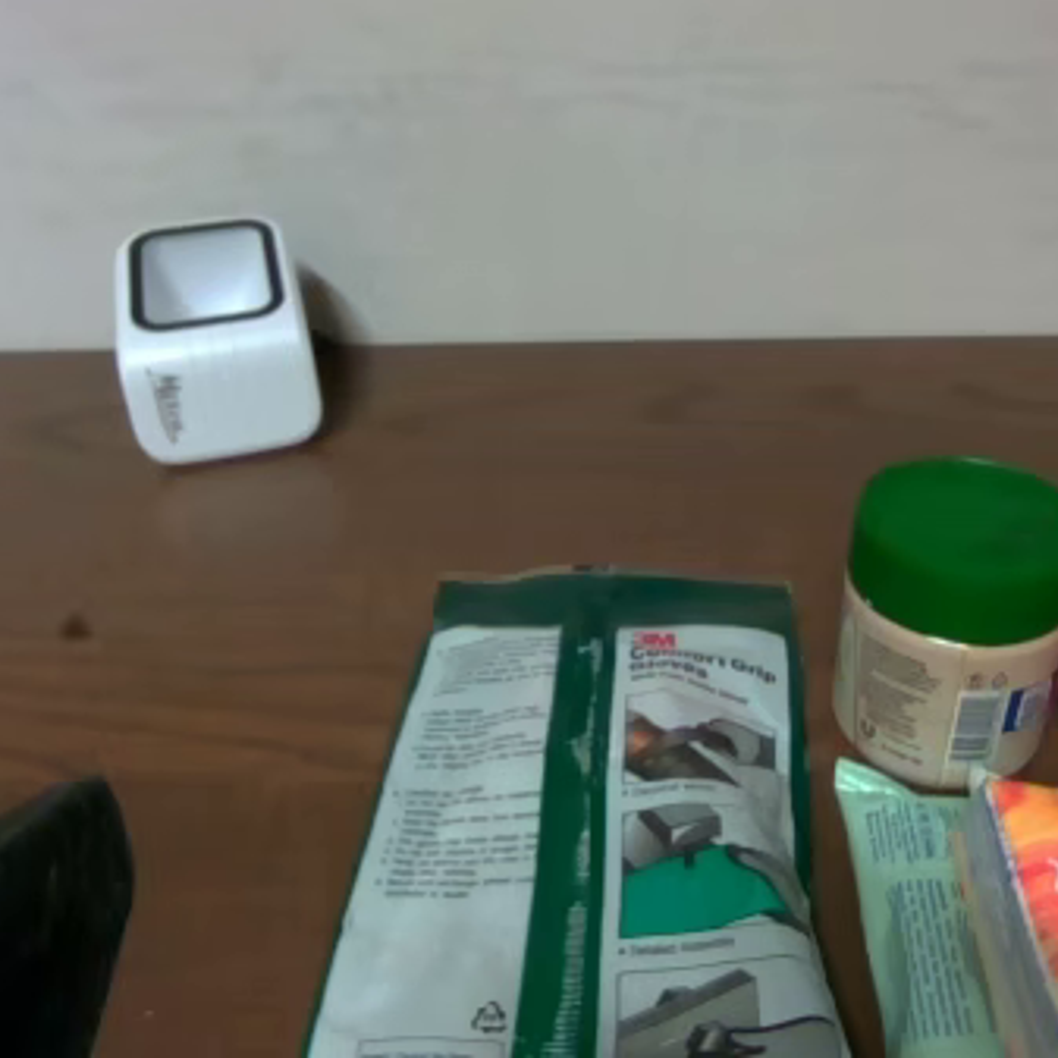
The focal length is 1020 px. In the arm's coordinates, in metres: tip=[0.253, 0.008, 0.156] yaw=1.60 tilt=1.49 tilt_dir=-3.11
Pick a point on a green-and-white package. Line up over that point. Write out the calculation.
Green-and-white package: at (576, 921)
Where the gripper would land: below the image
Error right in the image ≈ -0.021 m
Error up in the image ≈ 0.108 m
Image right, in the arm's axes = (cos(yaw), sin(yaw)) = (cos(1.60), sin(1.60)) = (-0.029, 1.000)
Image up, in the arm's axes = (-sin(yaw), cos(yaw)) = (-1.000, -0.029)
Move = error right · image right + error up · image up = -0.021 · (-0.029, 1.000) + 0.108 · (-1.000, -0.029) = (-0.107, -0.024) m
New position = tip + move = (0.253, 0.008) + (-0.107, -0.024) = (0.146, -0.016) m
Distance to move = √((-0.107)² + (-0.024)²) = 0.110 m
Lined up already (within 0.02 m)? 0.110 ≥ 0.02, so no
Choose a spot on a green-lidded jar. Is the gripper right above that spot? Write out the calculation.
Green-lidded jar: at (965, 569)
Where the gripper would land: below the image
Error right in the image ≈ 0.087 m
Error up in the image ≈ 0.165 m
Image right, in the arm's axes = (cos(yaw), sin(yaw)) = (cos(1.60), sin(1.60)) = (-0.029, 1.000)
Image up, in the arm's axes = (-sin(yaw), cos(yaw)) = (-1.000, -0.029)
Move = error right · image right + error up · image up = 0.087 · (-0.029, 1.000) + 0.165 · (-1.000, -0.029) = (-0.168, 0.082) m
New position = tip + move = (0.253, 0.008) + (-0.168, 0.082) = (0.085, 0.090) m
Distance to move = √((-0.168)² + 0.082²) = 0.187 m
Lined up (within 0.02 m)? 0.187 ≥ 0.02, so no
